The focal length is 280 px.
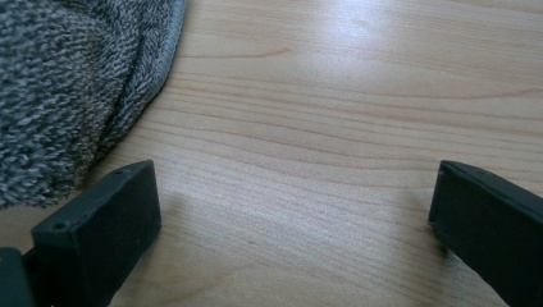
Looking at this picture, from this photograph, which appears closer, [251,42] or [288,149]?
[288,149]

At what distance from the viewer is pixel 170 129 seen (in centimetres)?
11.9

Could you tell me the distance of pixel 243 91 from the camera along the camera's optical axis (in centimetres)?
12.7

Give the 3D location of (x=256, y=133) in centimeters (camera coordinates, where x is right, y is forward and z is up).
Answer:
(-0.6, 11.8, 0.9)

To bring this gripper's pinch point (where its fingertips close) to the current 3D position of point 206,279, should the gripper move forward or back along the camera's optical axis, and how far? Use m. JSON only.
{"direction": "back", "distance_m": 0.019}

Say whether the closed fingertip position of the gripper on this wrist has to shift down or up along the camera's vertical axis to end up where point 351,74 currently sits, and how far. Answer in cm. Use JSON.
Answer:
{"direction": "up", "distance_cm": 4.6}

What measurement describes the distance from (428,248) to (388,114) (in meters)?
0.06

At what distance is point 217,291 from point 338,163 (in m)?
0.07

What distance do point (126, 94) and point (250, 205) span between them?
69 mm

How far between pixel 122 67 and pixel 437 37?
0.15m

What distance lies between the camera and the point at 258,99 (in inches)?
4.93

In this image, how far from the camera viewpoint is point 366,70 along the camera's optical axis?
131 millimetres

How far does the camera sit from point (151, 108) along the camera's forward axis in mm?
123

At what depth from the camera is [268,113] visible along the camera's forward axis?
0.400 ft

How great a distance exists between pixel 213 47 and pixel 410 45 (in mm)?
98

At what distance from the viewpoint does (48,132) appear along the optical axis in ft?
0.26

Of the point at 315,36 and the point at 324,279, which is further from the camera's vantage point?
the point at 315,36

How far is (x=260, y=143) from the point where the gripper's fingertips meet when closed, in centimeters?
1.8

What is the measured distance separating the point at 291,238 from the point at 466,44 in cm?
13.0

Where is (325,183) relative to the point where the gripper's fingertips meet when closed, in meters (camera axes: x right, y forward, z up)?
(0.013, -0.005, -0.003)

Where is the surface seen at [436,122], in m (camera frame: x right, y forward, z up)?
(0.071, 0.118, 0.014)

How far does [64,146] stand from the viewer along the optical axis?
3.22 inches

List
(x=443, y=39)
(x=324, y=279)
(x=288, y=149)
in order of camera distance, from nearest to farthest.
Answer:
(x=324, y=279) → (x=288, y=149) → (x=443, y=39)

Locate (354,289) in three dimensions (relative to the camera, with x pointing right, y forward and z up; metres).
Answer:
(0.028, 0.092, -0.045)

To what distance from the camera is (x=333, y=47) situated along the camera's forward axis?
0.14m

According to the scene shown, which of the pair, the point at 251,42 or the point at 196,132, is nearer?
the point at 196,132

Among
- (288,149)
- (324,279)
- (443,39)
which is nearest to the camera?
(324,279)
